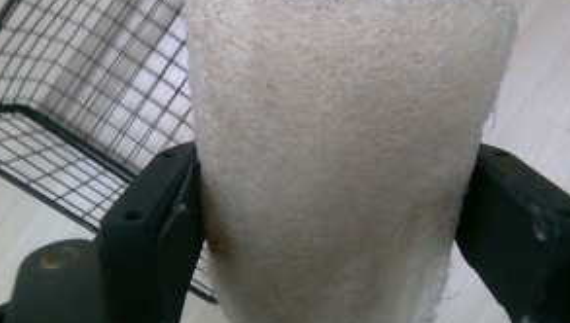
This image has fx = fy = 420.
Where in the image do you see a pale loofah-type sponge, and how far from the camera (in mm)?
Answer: (x=335, y=164), 69 millimeters
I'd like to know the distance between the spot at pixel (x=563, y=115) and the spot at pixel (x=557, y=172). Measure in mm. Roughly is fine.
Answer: Roughly 38 millimeters.
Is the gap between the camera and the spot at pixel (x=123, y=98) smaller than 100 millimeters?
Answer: no
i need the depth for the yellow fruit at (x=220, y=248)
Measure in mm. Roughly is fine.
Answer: I don't see a yellow fruit.
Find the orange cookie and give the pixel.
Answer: The camera can't see the orange cookie from here.
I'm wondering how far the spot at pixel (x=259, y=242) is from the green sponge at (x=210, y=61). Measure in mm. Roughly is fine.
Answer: No green sponge in view, so I can't say.
